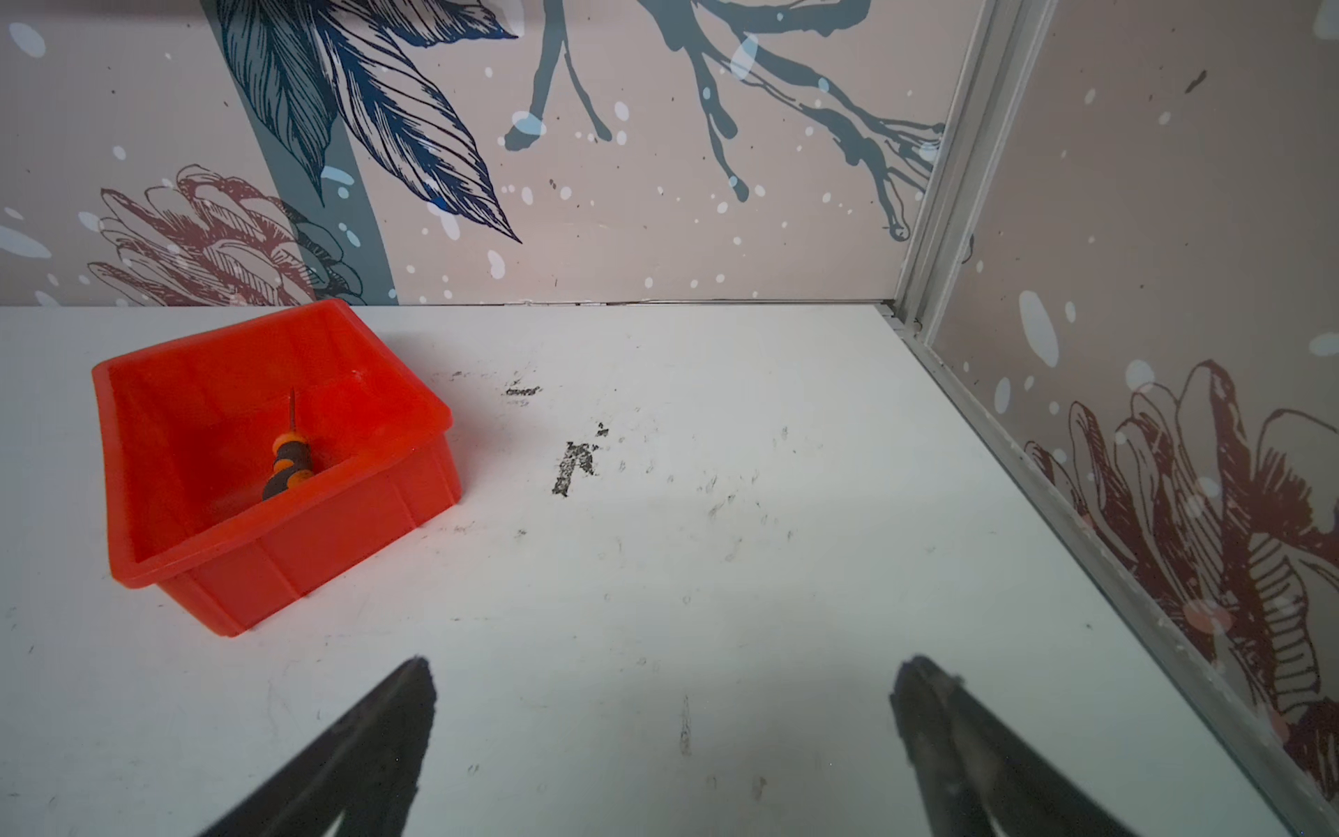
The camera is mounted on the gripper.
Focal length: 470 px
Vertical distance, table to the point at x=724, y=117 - 0.150 m
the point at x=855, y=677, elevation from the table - 0.000 m
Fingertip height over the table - 0.117 m
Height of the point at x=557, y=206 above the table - 0.075 m
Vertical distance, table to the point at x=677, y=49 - 0.197 m
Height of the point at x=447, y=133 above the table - 0.135 m
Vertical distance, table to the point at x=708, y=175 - 0.104 m
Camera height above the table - 0.215 m
